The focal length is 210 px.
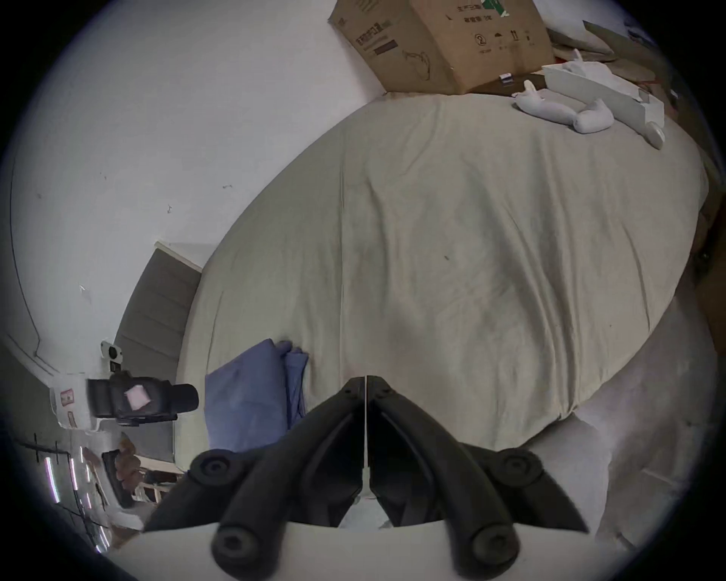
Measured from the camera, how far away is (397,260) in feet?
0.796

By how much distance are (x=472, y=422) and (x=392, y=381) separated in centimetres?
8.0

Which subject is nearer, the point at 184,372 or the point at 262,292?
the point at 262,292

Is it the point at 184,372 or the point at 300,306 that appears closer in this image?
the point at 300,306

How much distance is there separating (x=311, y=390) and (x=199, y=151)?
1.186m

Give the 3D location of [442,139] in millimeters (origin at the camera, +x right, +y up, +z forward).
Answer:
(143, 271, 305)

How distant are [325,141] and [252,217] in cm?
43.3

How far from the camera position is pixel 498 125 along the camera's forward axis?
24.7 centimetres

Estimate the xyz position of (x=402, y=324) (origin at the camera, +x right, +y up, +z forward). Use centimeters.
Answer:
(3.9, -3.3, 20.5)

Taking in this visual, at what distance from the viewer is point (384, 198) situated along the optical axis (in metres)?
0.309

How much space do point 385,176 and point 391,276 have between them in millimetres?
209

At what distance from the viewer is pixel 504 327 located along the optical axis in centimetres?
15.0

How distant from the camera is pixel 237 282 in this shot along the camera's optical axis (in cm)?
53.4

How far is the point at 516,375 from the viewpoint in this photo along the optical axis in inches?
5.08

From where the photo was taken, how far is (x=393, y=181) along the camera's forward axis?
31.9cm

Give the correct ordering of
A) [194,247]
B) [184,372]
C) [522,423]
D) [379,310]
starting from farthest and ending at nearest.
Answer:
[194,247], [184,372], [379,310], [522,423]

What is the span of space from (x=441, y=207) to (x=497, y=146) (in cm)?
15.4

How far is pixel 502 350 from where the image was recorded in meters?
0.144

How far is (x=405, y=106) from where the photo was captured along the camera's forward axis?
49.0cm

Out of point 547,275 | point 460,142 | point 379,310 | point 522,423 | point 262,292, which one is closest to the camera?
point 522,423

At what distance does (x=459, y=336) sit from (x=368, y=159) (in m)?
0.409

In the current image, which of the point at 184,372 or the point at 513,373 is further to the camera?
the point at 184,372

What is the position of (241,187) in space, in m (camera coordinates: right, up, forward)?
(-0.637, 0.543, 0.925)
